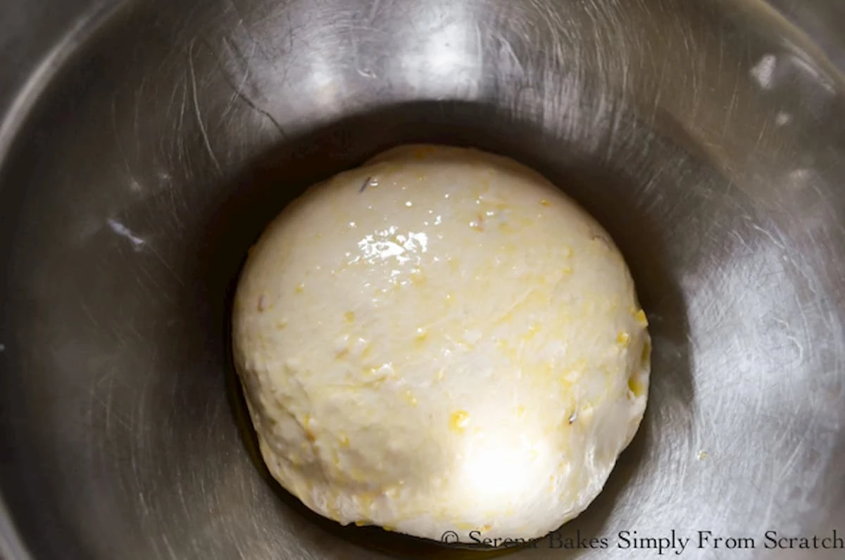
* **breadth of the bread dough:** 15.5 centimetres
